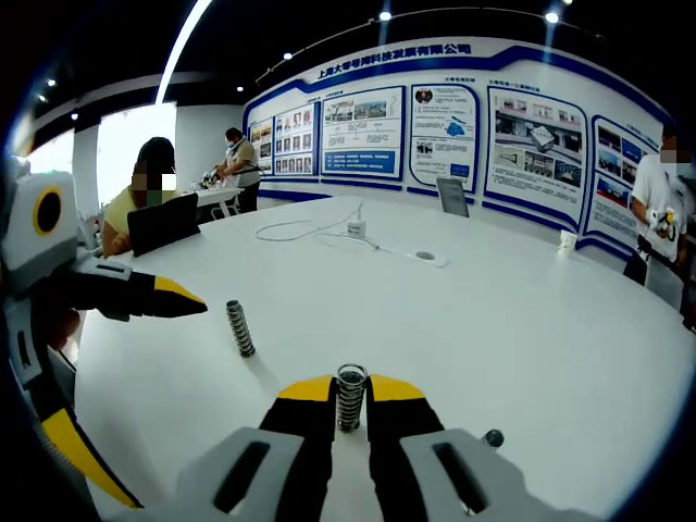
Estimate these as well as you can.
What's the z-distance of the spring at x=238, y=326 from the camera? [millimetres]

177 mm

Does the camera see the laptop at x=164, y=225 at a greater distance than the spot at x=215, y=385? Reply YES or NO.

YES

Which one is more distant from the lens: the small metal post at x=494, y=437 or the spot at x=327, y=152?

the spot at x=327, y=152

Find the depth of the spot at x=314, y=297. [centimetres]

29.3 cm

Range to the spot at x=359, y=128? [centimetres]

226.6 cm

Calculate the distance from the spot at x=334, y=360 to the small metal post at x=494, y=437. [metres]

0.151 m

